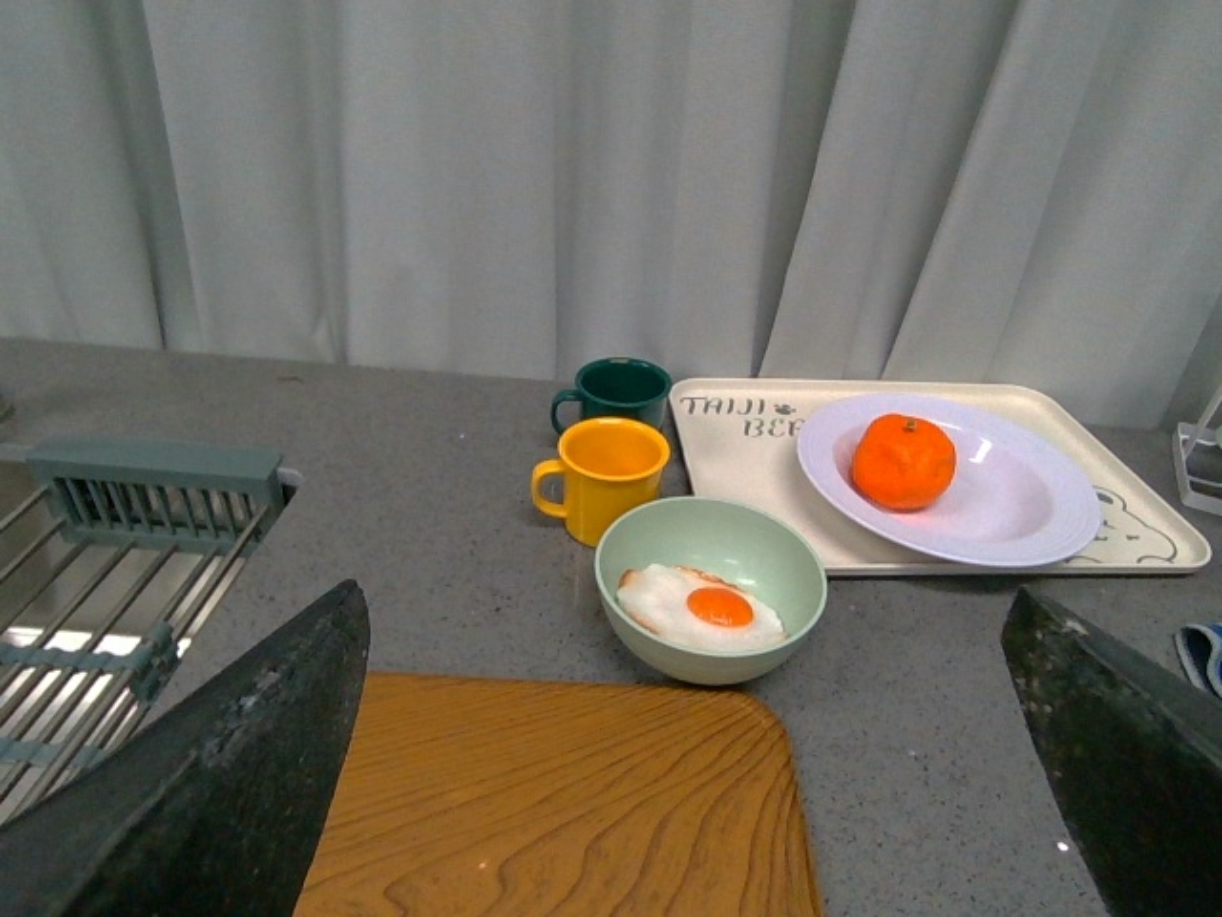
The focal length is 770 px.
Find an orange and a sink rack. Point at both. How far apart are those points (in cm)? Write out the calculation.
Orange: at (902, 461), depth ≈ 56.7 cm
Sink rack: at (115, 553), depth ≈ 61.2 cm
Offset across the image ≈ 62.3 cm
Depth offset = 61.2 - 56.7 = 4.5 cm
Straight-line distance = √(offset across the image² + depth offset²) = √(62.3² + 4.5²) = 62.5 cm
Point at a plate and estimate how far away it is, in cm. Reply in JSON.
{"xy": [1032, 509], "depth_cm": 60.6}
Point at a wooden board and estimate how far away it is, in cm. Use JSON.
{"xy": [552, 803], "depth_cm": 36.8}
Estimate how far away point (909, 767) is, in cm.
40.8
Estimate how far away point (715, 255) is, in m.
0.684
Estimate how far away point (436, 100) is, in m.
0.627
